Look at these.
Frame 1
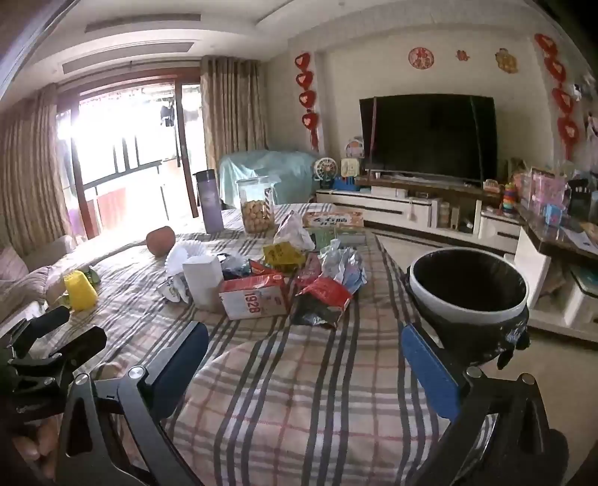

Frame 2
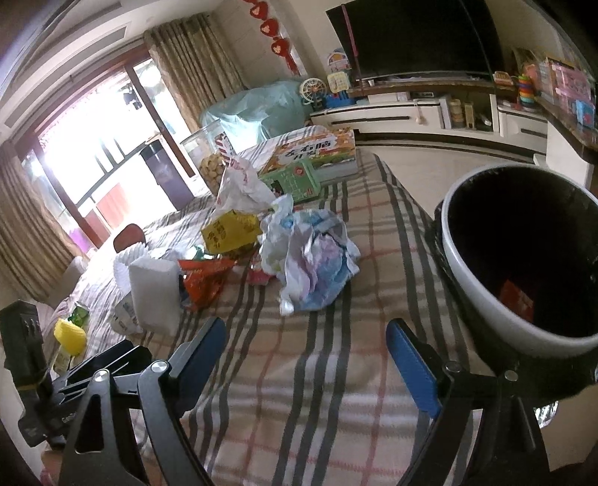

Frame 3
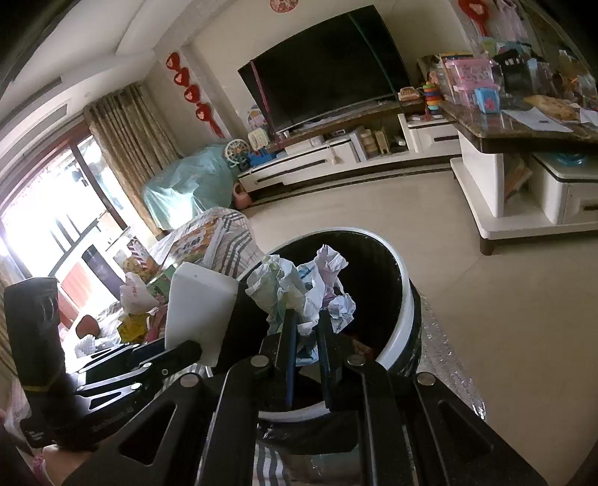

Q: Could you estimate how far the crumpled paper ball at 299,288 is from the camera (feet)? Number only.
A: 0.4
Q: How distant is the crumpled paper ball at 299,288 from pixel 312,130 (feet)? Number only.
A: 5.2
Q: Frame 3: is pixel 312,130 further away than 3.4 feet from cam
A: yes
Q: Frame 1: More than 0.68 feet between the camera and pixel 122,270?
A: yes
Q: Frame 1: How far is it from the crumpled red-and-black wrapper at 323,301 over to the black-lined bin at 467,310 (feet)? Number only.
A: 0.5
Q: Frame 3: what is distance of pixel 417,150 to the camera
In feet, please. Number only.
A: 3.8
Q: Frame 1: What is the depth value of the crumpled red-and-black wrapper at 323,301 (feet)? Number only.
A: 0.8
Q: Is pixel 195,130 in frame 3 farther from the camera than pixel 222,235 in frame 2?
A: yes
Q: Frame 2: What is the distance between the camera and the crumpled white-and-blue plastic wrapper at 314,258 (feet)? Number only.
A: 0.5
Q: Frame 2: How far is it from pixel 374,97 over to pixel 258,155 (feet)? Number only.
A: 4.2
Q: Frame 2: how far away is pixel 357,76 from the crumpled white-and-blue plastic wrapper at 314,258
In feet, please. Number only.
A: 6.0
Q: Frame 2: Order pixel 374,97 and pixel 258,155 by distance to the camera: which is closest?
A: pixel 258,155
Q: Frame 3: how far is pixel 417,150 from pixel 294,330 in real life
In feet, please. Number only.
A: 4.7
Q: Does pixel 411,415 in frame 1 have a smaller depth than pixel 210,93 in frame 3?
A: yes
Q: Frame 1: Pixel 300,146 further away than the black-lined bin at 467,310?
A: yes
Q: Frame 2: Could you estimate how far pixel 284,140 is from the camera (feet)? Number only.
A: 1.8
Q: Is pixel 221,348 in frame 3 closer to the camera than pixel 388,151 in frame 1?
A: yes
